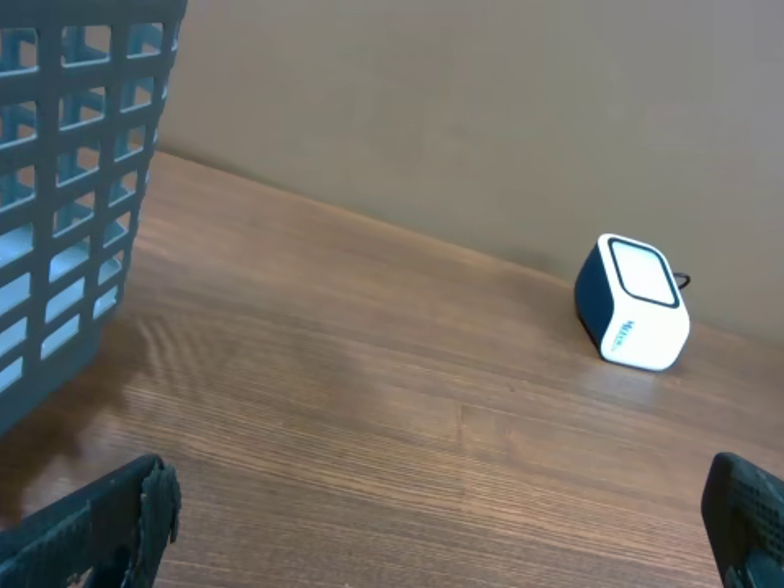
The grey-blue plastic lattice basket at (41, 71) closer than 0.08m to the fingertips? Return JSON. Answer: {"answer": false}
